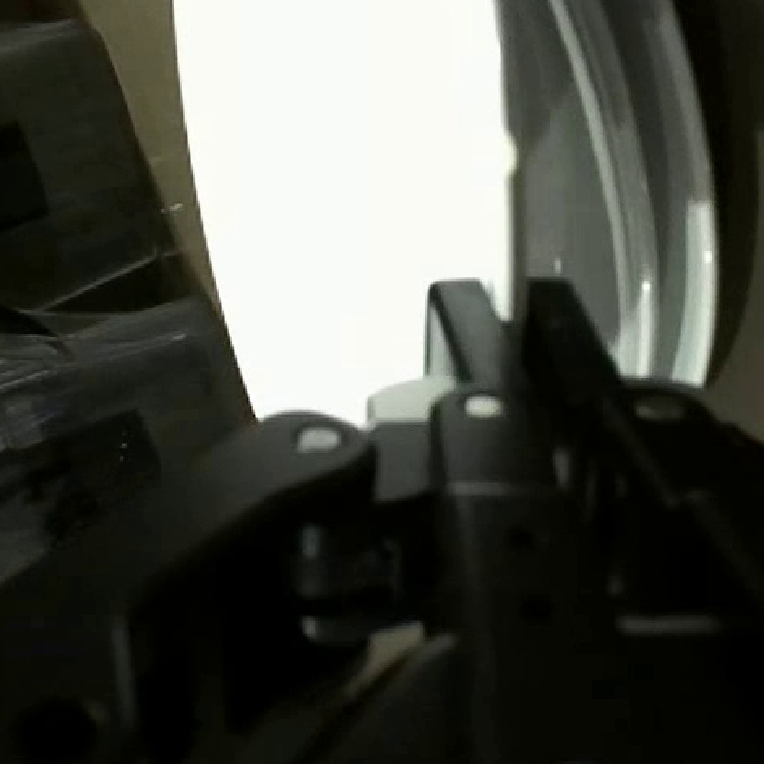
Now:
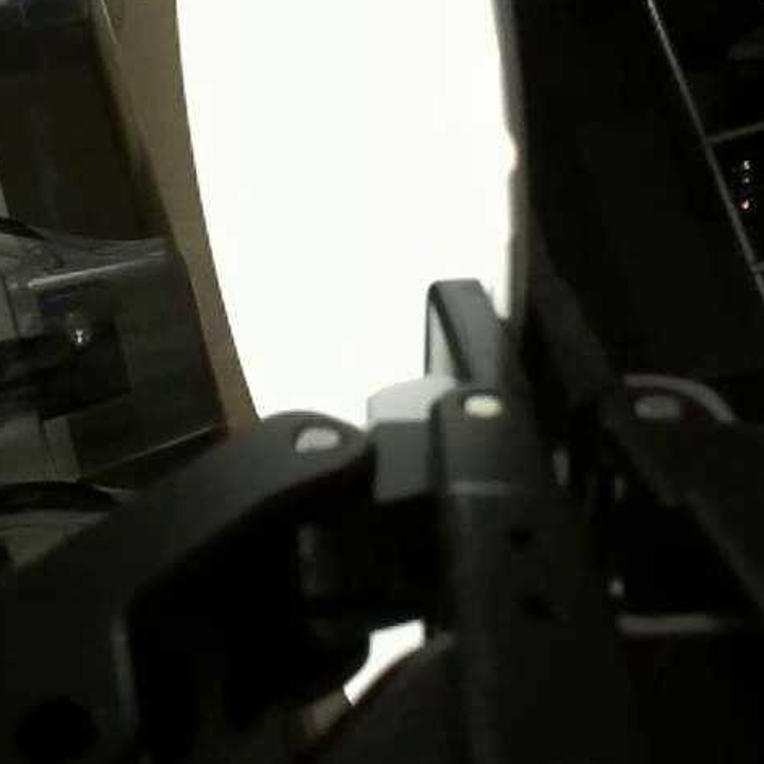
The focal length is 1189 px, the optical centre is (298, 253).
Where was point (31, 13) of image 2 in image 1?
out of view
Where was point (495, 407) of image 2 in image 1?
on the gripper
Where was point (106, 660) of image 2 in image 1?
on the gripper
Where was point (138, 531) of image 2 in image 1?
on the gripper
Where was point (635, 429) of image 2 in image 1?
on the gripper
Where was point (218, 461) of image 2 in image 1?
on the gripper
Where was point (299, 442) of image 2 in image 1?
on the gripper
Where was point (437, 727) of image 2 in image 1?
on the gripper
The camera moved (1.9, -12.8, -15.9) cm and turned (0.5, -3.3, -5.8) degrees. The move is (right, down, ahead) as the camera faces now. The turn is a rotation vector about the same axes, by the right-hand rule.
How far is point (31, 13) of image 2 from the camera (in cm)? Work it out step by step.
Same point in image 1: out of view, so can't triangulate
Depth by eye ≈ 97.1 cm
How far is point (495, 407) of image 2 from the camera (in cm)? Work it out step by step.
Same point in image 1: it moves with the camera, so can't triangulate
Depth by eye ≈ 12.7 cm
